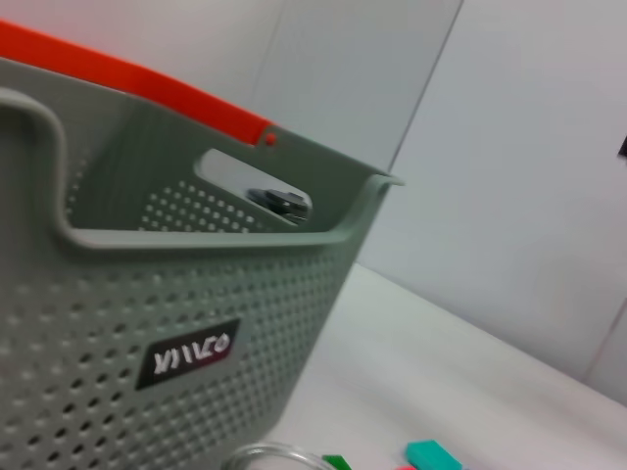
Q: Checking: how far is the surface at (426,435) from my camera right now? Round it.
A: Somewhere near 0.50 m.
Q: Camera-to-bin wall located at (193,353) range? Round it.
A: I'd say 0.26 m.
Q: As seen in the photo, which lies farther from the camera: the surface at (461,17) or the surface at (392,377)?
A: The surface at (461,17) is the more distant one.
